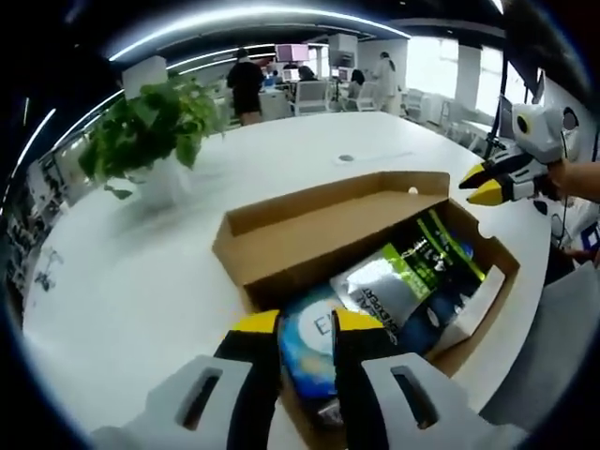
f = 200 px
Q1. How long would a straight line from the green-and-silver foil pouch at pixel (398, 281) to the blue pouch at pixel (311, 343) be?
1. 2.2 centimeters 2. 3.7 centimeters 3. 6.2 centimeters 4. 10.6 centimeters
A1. 4.

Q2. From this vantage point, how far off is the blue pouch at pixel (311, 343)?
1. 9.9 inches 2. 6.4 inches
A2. 2.

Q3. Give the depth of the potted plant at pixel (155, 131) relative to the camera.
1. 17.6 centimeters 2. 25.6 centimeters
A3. 2.

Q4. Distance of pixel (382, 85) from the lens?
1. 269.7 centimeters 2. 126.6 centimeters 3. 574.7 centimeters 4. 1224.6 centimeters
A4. 1.

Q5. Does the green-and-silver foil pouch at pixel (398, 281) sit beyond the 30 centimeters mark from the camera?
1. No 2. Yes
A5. 1.

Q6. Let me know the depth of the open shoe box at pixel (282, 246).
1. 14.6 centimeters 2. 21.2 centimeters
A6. 2.

